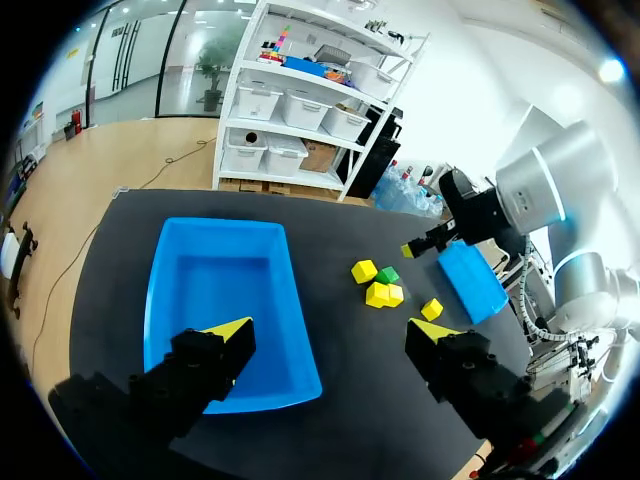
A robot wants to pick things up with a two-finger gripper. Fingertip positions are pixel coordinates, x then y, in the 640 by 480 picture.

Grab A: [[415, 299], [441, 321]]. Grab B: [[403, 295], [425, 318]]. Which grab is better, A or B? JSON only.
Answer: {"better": "A", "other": "slips"}

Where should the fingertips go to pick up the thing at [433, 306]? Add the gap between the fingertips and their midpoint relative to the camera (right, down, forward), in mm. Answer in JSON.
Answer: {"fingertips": [[421, 302], [436, 319]], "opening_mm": 53, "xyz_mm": [207, 139, 389]}

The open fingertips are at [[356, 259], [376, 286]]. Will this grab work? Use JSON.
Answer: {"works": true}

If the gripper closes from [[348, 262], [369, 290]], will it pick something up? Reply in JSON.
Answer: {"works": false, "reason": "blocked"}

